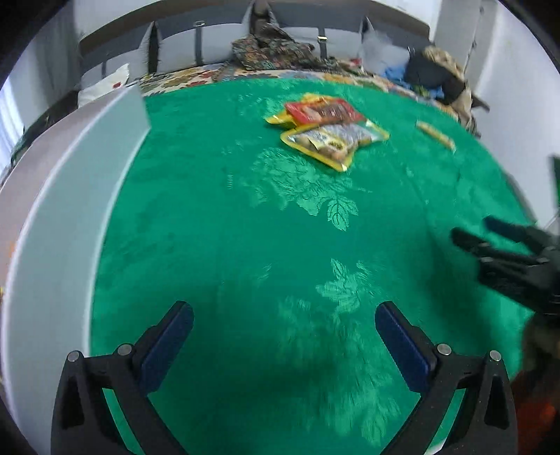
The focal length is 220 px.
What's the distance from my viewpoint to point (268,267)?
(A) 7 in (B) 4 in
A
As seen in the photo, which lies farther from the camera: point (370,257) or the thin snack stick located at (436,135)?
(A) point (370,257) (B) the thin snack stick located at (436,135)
B
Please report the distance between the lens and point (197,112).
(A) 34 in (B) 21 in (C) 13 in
C
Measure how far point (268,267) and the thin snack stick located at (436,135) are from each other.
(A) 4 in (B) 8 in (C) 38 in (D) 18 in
D
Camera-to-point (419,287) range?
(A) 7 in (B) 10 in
A
